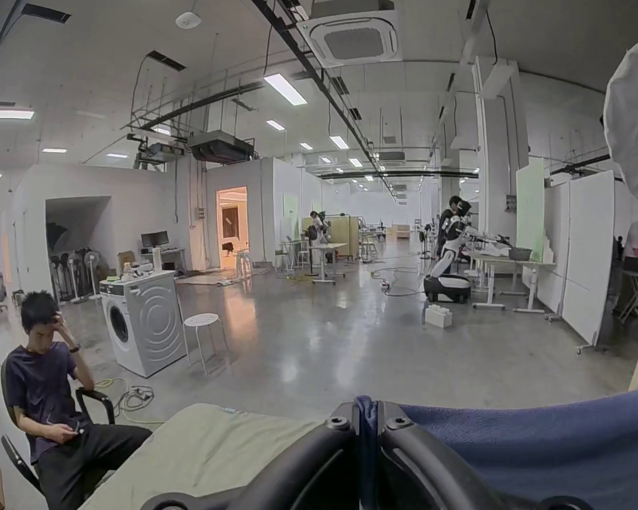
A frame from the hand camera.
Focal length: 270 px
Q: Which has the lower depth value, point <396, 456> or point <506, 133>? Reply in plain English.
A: That's point <396, 456>.
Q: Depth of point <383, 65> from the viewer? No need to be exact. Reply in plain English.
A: That's 5.2 m.
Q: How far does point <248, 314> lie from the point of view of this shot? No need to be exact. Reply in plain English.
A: 3.8 m.
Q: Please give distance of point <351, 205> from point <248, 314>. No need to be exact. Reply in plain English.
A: I get 4.4 m.
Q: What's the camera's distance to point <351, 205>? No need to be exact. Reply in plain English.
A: It's 7.1 m away.
